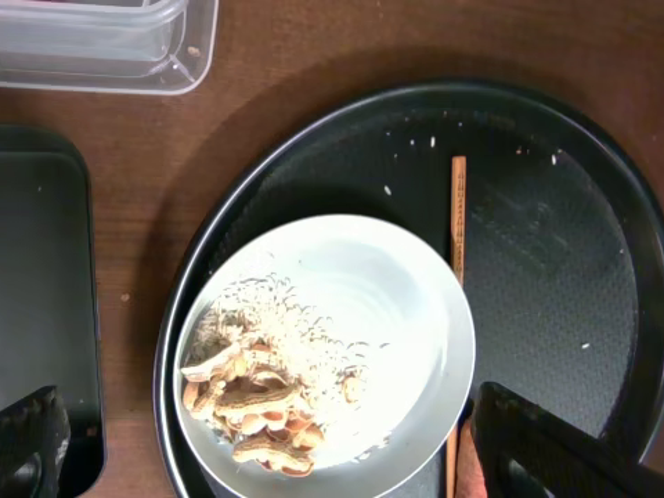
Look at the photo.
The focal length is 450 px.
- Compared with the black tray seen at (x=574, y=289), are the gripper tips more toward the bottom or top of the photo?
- bottom
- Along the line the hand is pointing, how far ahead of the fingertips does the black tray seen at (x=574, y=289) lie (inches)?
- around 7.9 inches
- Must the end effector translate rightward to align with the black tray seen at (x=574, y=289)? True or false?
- true
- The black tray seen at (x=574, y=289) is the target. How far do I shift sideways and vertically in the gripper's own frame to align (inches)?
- right: 8.4 inches; down: 3.6 inches
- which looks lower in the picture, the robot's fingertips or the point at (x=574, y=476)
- the point at (x=574, y=476)
